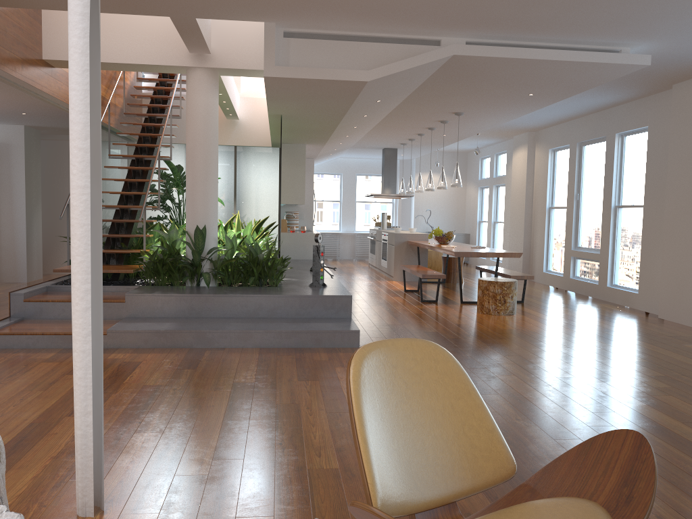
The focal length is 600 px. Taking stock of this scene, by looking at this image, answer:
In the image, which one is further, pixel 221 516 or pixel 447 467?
pixel 221 516

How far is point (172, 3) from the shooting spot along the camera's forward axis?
4.54 metres

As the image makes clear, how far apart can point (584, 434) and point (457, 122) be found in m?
6.39

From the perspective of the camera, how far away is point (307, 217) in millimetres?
12421

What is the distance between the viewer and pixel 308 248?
9971 millimetres

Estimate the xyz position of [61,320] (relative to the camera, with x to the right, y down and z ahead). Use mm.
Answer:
(-2558, 549, 5382)

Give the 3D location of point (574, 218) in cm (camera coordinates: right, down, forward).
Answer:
(359, -64, 944)

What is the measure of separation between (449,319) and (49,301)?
13.2 ft

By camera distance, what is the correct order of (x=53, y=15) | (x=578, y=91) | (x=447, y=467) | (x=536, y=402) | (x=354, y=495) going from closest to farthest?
(x=447, y=467), (x=354, y=495), (x=536, y=402), (x=53, y=15), (x=578, y=91)

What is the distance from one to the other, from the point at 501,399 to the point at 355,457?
133cm

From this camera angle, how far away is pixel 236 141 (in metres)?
10.3

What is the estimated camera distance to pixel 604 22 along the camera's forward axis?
4765 mm

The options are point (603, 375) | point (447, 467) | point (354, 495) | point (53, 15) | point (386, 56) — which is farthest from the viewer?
point (53, 15)

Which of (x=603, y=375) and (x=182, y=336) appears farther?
(x=182, y=336)

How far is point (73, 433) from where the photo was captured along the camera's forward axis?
9.99 feet

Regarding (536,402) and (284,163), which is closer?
(536,402)

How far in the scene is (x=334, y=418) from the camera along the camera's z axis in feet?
11.0

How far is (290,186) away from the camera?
32.3 ft

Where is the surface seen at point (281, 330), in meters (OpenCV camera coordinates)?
(-0.55, 0.60, 5.07)

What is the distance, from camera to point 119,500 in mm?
2358

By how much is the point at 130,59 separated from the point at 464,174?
1024cm

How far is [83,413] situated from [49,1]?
12.2ft

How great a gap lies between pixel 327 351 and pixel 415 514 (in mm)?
3268
